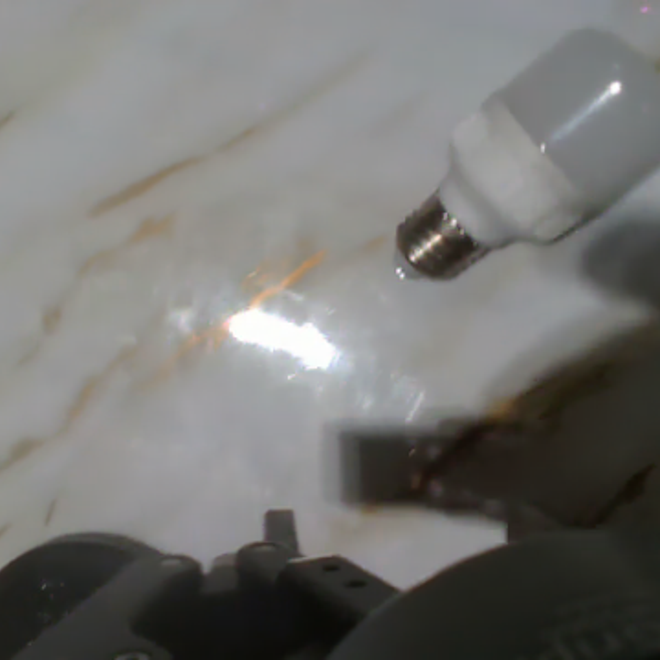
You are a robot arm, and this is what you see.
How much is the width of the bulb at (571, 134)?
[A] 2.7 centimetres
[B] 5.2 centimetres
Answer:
B
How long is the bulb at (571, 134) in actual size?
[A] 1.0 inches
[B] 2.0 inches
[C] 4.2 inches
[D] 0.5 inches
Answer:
C
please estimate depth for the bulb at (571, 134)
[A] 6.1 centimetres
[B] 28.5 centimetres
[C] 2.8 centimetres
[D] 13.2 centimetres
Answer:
B
